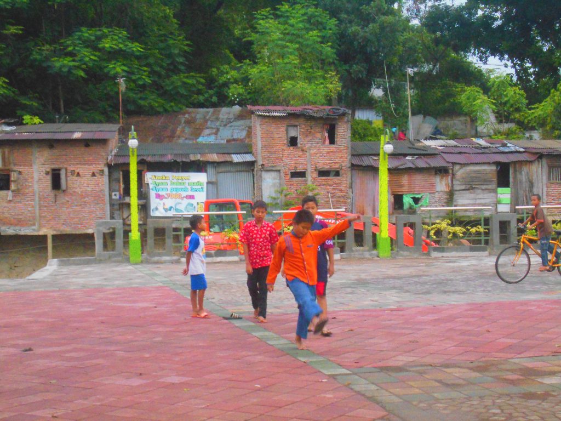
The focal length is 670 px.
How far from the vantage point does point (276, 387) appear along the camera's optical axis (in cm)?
529

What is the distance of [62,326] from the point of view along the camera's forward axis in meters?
8.16

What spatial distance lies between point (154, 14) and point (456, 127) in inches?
662

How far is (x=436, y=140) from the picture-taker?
30.0 meters

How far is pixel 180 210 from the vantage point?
25984 mm

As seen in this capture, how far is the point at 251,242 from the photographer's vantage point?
840 cm

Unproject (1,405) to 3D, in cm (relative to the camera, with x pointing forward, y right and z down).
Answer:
(486, -202, 142)

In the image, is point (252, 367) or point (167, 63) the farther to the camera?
point (167, 63)

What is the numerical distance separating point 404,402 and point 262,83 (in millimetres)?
26601

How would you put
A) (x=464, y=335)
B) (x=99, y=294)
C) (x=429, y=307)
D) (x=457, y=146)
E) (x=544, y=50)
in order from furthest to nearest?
1. (x=544, y=50)
2. (x=457, y=146)
3. (x=99, y=294)
4. (x=429, y=307)
5. (x=464, y=335)

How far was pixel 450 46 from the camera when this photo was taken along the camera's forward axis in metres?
36.9

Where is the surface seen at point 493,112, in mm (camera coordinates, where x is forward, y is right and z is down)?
(34594, 11000, -5054)

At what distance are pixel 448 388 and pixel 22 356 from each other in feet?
13.2

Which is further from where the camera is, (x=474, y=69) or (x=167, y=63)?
(x=474, y=69)

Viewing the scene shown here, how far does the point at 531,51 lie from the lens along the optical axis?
114 ft

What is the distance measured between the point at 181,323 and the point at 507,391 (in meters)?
4.35

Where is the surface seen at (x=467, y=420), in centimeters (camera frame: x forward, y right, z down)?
(443, 124, 139)

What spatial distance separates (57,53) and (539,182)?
69.3 ft

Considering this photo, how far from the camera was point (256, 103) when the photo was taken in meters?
32.3

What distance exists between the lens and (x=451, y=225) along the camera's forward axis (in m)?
20.7

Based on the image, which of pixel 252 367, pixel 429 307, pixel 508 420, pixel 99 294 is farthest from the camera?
pixel 99 294

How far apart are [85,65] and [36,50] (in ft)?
7.21

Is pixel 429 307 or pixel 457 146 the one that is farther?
pixel 457 146
